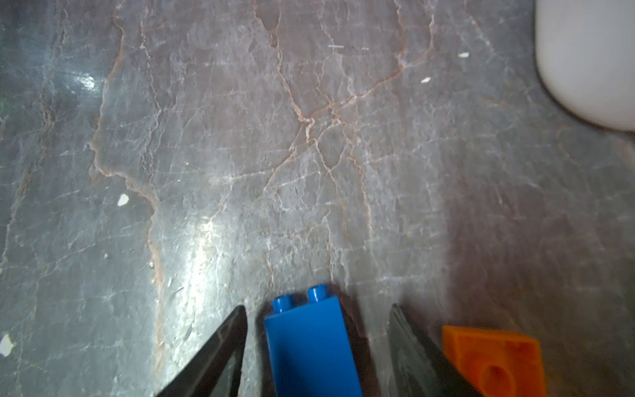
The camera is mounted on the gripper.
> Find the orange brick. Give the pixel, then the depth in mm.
(494, 357), 87 millimetres
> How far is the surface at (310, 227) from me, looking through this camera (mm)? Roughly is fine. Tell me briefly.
It's about 114 millimetres away.
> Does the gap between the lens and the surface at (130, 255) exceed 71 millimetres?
yes
